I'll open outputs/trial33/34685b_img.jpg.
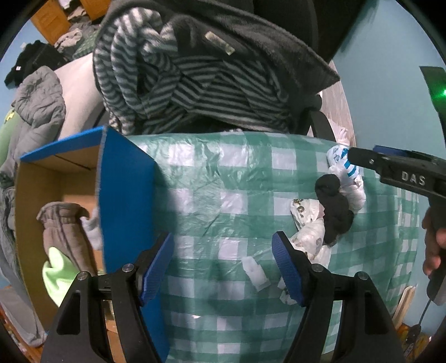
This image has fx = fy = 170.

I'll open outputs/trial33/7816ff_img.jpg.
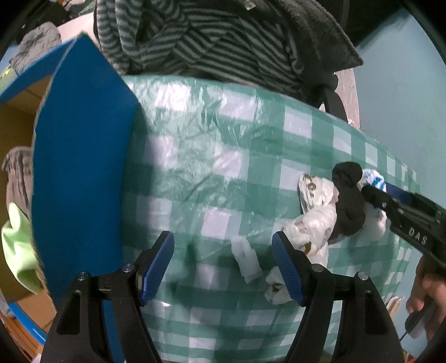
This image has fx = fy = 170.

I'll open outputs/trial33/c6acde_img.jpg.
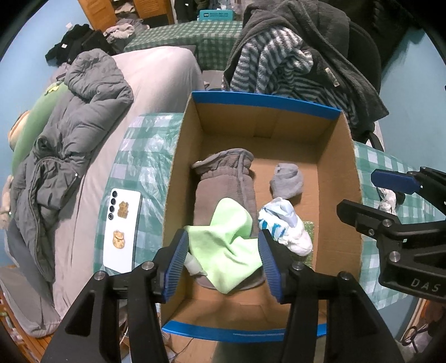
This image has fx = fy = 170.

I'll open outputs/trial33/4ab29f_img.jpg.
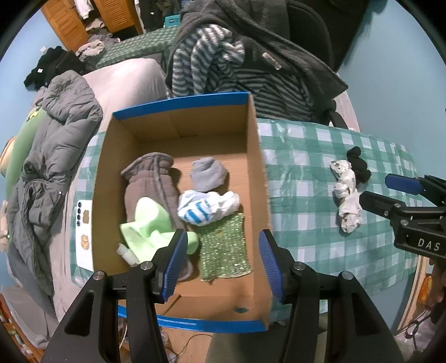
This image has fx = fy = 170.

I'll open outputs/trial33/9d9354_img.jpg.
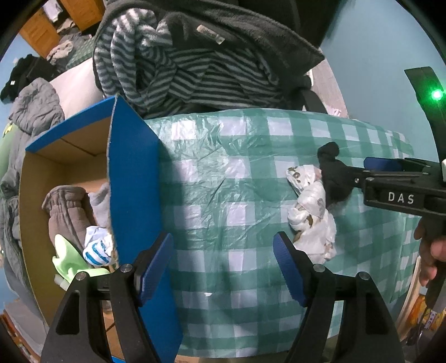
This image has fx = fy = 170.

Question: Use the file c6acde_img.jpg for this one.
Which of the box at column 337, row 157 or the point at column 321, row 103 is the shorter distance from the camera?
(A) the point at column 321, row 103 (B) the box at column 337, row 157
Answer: (B)

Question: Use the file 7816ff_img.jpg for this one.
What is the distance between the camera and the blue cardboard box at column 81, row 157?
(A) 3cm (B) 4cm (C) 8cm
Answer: (C)

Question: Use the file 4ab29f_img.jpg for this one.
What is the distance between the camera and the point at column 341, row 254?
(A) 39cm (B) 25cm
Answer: (B)

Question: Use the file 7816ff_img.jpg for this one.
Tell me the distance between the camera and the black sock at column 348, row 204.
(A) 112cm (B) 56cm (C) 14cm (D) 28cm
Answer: (C)

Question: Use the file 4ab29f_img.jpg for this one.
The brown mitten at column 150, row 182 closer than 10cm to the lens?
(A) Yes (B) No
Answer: (B)

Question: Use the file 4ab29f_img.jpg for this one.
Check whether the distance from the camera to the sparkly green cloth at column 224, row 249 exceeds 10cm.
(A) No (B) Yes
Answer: (B)

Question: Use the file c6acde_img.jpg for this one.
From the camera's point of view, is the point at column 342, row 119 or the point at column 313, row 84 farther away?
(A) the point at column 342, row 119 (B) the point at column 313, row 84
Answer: (B)

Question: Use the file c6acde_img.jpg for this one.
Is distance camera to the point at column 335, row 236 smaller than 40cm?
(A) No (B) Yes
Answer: (B)

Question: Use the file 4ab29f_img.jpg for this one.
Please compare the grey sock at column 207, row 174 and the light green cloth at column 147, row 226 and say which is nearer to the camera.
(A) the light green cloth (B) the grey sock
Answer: (A)

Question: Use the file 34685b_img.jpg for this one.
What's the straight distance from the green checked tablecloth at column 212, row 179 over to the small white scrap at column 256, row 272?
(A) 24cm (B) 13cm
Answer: (B)

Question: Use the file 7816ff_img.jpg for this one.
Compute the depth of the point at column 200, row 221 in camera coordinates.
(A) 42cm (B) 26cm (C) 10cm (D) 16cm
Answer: (D)

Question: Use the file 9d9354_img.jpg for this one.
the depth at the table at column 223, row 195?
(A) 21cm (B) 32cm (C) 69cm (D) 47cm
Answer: (A)

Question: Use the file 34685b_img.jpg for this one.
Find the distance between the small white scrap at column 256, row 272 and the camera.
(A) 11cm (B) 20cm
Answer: (B)

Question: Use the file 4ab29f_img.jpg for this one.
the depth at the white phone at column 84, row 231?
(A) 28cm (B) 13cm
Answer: (A)

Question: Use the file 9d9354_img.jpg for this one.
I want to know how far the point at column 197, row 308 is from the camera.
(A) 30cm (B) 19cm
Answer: (B)

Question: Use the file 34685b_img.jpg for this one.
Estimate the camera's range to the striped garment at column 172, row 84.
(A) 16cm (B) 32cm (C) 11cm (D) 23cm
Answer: (B)

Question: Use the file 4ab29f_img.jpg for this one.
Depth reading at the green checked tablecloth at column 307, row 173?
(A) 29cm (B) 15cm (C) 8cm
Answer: (A)

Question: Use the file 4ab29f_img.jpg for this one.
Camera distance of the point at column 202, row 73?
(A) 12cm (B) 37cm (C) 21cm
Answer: (B)

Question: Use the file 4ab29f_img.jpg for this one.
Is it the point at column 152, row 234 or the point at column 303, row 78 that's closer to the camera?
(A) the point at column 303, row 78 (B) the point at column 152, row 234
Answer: (B)

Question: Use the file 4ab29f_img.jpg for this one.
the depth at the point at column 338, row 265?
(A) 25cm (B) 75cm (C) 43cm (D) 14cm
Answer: (A)

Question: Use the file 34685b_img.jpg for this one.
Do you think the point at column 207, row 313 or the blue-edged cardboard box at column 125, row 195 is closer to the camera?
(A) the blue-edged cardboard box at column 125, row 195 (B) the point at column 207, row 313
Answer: (A)

